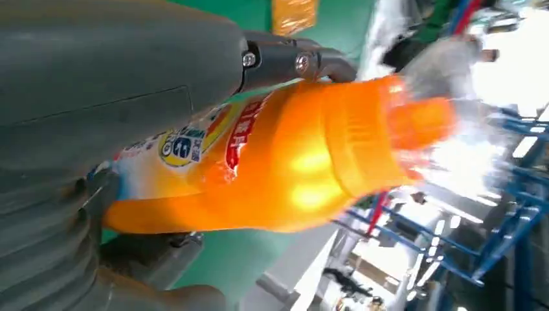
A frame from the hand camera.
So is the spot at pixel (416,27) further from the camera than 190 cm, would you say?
No
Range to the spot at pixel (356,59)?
It's roughly 82.7 cm from the lens.
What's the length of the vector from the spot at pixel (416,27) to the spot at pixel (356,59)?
It comes to 42.7 cm.
